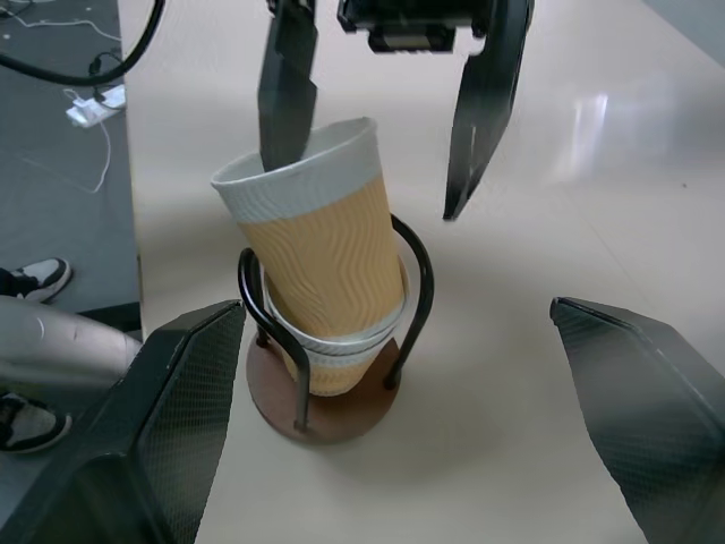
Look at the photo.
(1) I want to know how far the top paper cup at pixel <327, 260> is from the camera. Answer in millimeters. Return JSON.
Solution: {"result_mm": 179}
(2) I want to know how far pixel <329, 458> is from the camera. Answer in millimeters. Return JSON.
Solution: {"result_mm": 263}
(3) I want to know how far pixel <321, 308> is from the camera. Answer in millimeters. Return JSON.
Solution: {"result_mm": 194}
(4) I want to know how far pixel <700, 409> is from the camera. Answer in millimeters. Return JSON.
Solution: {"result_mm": 61}
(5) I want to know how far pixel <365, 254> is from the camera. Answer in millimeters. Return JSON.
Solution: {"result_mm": 185}
